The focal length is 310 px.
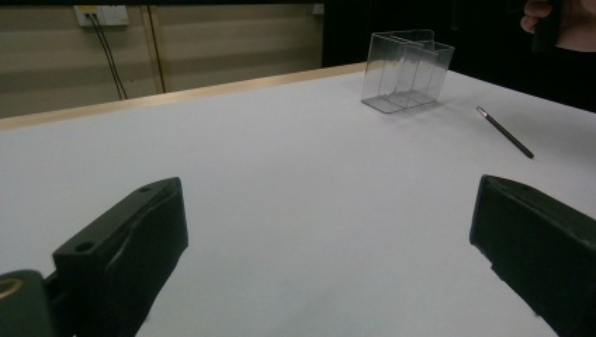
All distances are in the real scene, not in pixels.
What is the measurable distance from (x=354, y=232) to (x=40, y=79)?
1.402 m

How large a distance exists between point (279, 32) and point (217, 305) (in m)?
1.718

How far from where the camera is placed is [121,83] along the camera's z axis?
1320mm

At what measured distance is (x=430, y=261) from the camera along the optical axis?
226 mm

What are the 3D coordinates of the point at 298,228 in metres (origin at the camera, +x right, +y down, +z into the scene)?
(0.000, 0.048, 0.245)

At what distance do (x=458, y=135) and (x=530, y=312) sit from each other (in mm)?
254

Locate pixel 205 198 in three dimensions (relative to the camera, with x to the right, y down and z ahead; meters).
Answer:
(-0.081, 0.026, 0.267)

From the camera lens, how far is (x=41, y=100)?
116.7 cm

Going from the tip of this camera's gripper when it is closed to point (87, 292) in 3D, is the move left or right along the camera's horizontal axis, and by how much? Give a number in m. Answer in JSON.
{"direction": "left", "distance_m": 0.050}

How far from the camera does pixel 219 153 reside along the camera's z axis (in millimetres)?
327

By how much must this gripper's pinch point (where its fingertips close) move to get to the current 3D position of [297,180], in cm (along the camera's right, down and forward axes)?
(-1.1, 0.4, 18.4)

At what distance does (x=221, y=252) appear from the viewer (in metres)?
0.221

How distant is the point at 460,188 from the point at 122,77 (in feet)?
4.693

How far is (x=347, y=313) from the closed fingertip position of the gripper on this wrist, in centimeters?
11.3

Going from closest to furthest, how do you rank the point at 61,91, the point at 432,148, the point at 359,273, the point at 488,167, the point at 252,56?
1. the point at 359,273
2. the point at 488,167
3. the point at 432,148
4. the point at 61,91
5. the point at 252,56

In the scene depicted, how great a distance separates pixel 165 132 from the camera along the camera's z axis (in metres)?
0.357

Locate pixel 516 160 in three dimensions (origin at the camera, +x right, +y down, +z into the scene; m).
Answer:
(0.257, -0.010, 0.356)

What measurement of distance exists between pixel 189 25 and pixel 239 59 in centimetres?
31.1

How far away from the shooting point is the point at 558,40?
37.9 centimetres

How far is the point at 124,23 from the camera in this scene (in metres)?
1.211

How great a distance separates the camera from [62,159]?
300 millimetres

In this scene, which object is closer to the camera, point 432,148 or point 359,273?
point 359,273

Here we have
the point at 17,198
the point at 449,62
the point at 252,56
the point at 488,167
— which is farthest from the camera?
the point at 252,56

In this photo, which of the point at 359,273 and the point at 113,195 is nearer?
the point at 359,273

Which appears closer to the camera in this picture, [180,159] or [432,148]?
[180,159]

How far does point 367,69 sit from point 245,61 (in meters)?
1.342

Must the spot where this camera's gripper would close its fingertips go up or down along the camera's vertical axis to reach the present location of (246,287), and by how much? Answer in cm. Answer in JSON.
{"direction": "down", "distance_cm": 7.0}
